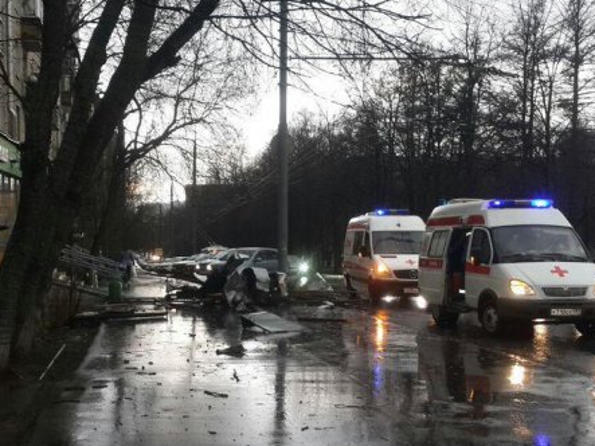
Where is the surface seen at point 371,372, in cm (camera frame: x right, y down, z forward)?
(93, 190, 1038)

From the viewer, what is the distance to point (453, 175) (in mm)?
38592

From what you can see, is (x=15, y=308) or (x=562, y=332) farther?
(x=562, y=332)

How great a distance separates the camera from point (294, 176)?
165 ft

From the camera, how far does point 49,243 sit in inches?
387

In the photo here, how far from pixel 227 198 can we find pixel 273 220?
1028cm

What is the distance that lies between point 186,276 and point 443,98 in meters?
13.3

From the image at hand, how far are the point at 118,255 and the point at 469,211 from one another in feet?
100

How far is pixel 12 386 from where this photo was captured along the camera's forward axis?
865cm

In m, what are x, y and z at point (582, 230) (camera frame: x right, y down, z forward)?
(16.04, 0.43, 47.08)

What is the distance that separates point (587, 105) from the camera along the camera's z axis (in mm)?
31146

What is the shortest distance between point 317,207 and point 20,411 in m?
51.7

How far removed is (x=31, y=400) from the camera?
798cm

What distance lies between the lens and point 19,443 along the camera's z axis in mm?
6465

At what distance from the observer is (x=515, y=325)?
15145 mm

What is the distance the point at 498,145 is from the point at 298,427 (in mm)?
26797

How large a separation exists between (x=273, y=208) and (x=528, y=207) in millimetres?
53252

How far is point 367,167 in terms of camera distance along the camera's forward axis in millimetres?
47372

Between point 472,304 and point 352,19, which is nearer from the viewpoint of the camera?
point 352,19

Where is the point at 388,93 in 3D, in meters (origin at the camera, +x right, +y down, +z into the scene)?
(1.91, -2.71, 17.30)

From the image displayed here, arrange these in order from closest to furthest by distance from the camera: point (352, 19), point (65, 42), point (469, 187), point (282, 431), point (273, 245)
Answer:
point (282, 431)
point (352, 19)
point (65, 42)
point (469, 187)
point (273, 245)

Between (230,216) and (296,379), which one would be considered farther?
(230,216)

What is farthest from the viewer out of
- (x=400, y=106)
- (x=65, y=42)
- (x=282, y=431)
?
(x=400, y=106)
